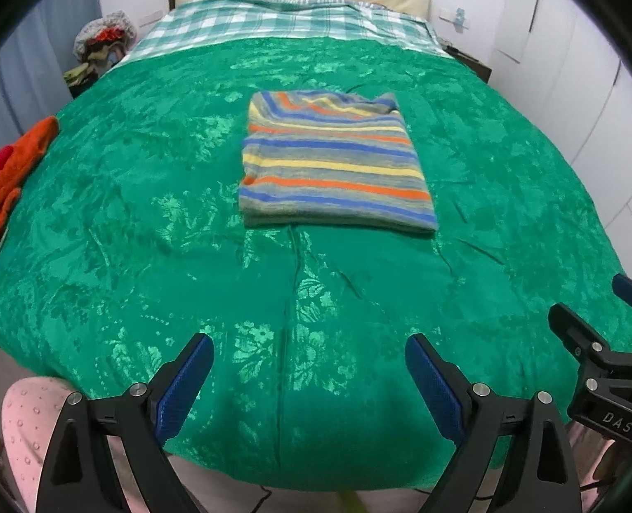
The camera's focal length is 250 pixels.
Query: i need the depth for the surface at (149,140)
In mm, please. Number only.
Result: 320
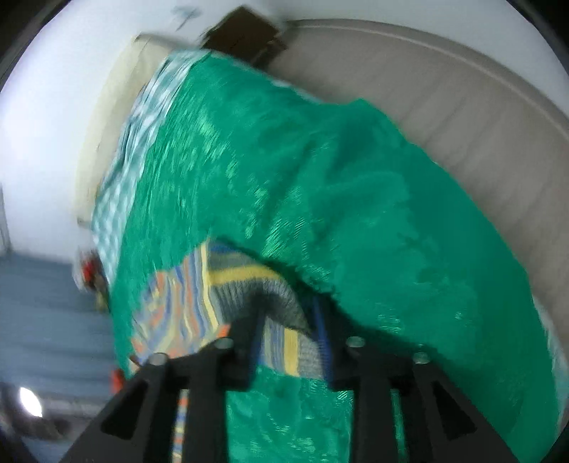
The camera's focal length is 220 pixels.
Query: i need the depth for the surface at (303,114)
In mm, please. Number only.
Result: 149
